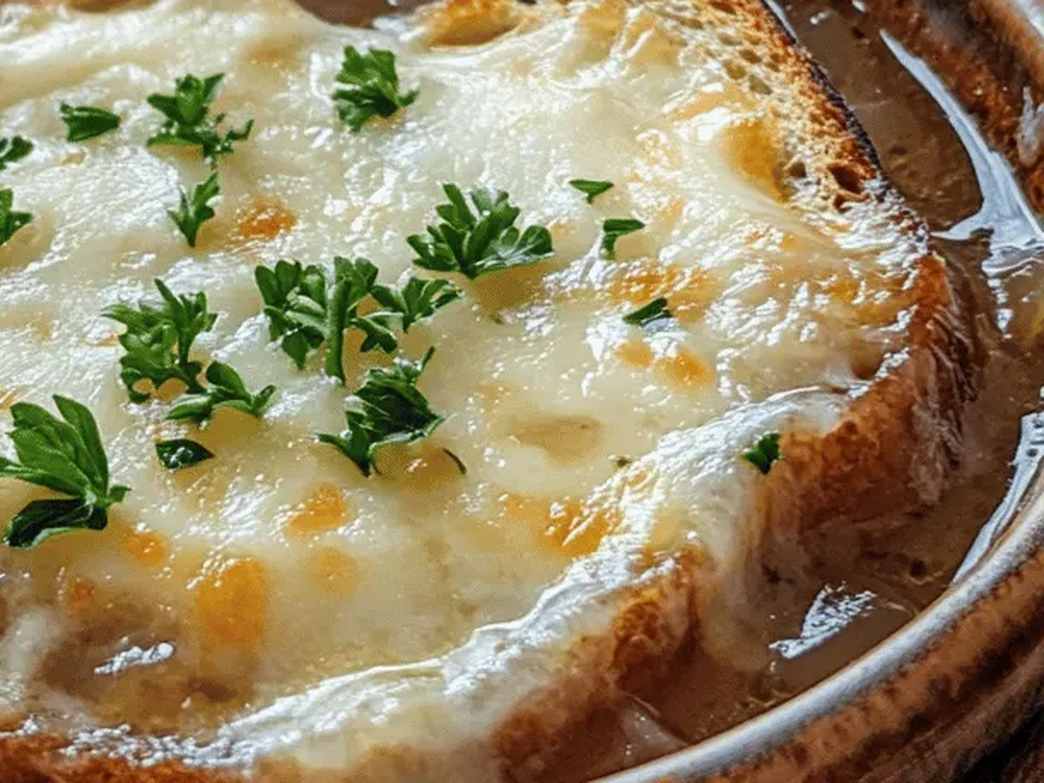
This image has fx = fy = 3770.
camera depth of the green herb sprig near (57, 472) (mm) = 293
distance from camera to the melted cheese near (281, 508) (mm) = 292
